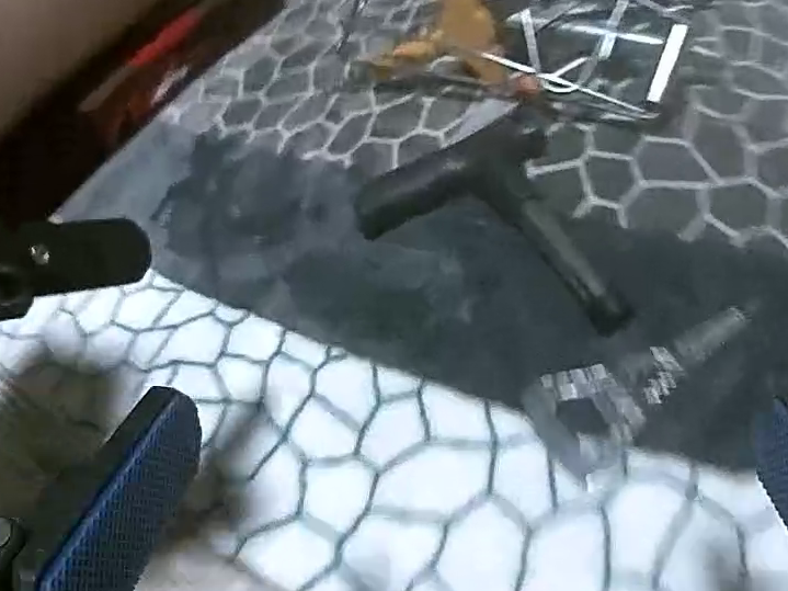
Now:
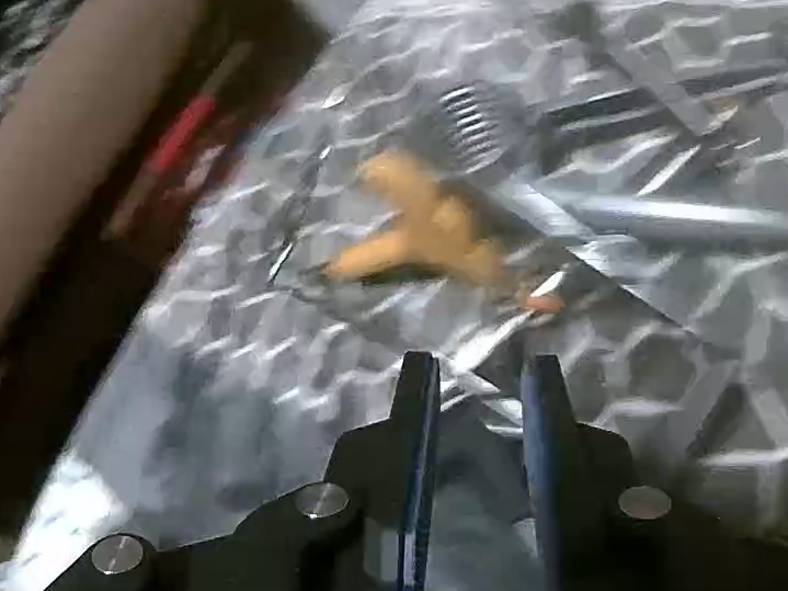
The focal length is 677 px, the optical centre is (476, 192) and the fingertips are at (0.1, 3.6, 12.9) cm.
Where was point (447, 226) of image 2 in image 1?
[482, 22]
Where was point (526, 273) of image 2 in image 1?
[526, 77]
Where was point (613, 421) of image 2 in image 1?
[585, 162]
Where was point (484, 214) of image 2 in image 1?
[501, 31]
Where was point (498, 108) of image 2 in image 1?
out of view
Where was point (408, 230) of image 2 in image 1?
[446, 28]
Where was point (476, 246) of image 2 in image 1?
[495, 46]
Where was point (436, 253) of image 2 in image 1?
[467, 44]
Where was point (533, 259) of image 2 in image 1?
[529, 73]
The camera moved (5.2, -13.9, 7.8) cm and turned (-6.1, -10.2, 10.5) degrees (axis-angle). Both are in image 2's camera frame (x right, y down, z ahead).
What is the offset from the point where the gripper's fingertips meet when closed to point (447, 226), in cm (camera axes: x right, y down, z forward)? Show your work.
Match in image 1: (482, 22)
Lens distortion: small
With the camera's turn undone = (482, 22) rotated by (6.1, 10.2, -10.5) degrees = (566, -69)
Parallax in y = -69 − 226 = -295 px
Pixels from centre = -69 − 192 = -261 px
Depth = (focal length × move down − pixels from centre × move ahead) ÷ parallax = (677 × (-13.9) − (-261) × 7.8) ÷ (-295) = (-9410.3 − (-2035.8)) ÷ (-295) = -7374.5 ÷ (-295) = 25.0 cm
Right of the camera = (x − centre x) × depth ÷ focal length = (447 − 476) × 25.0 ÷ 677 = -1.1 cm
Down from the camera = (y − centre y) × depth ÷ focal length = (226 − 192) × 25.0 ÷ 677 = 1.3 cm
Offset = (right, down, depth) − fingertips = (-1.1, 1.3, 25.0) − (0.1, 3.6, 12.9) = (-1.2, -2.3, 12.1) cm
Between the fingers? no
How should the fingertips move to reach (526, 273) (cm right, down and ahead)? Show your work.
Match in image 1: (526, 77)
Lens distortion: small
With the camera's turn undone = (526, 77) rotated by (6.1, 10.2, -10.5) degrees = (622, -22)
Parallax in y = -22 − 273 = -295 px
Pixels from centre = -22 − 192 = -214 px
Depth = (focal length × move down − pixels from centre × move ahead) ÷ parallax = (677 × (-13.9) − (-214) × 7.8) ÷ (-295) = (-9410.3 − (-1669.2)) ÷ (-295) = -7741.1 ÷ (-295) = 26.2 cm
Right of the camera = (x − centre x) × depth ÷ focal length = (526 − 476) × 26.2 ÷ 677 = 1.9 cm
Down from the camera = (y − centre y) × depth ÷ focal length = (273 − 192) × 26.2 ÷ 677 = 3.1 cm
Offset = (right, down, depth) − fingertips = (1.9, 3.1, 26.2) − (0.1, 3.6, 12.9) = (1.8, -0.5, 13.3) cm
Between the fingers? no
